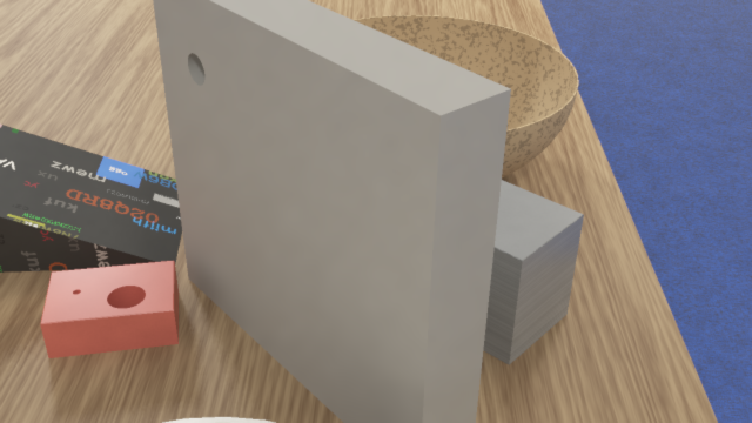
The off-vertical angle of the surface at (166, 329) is 0°.
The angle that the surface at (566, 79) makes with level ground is 81°.
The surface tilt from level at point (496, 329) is 90°.
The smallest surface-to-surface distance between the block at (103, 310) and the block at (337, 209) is 1.1 centimetres.
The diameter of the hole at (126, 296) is 2.0 centimetres.
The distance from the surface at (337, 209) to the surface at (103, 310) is 16.9 centimetres.
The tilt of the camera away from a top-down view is 58°.
